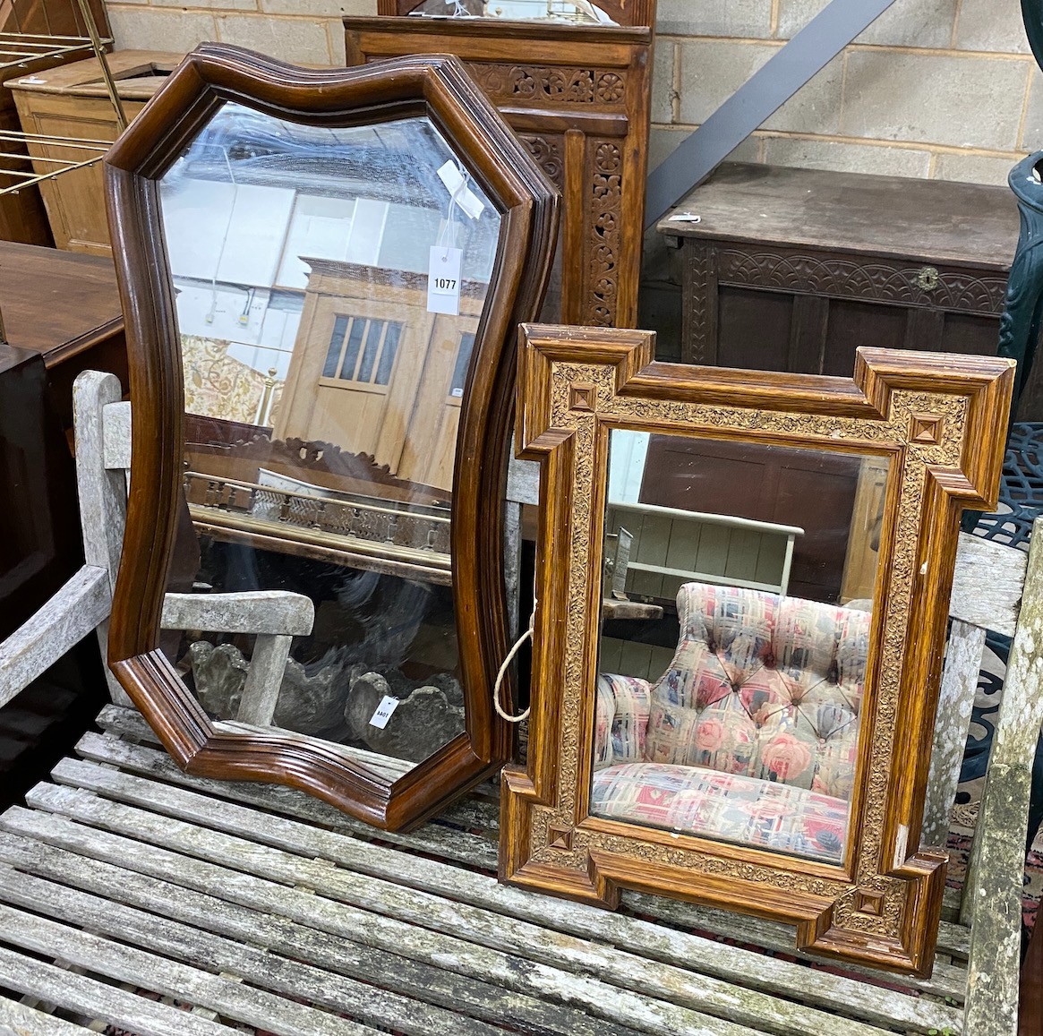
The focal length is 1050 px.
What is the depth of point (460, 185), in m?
1.104
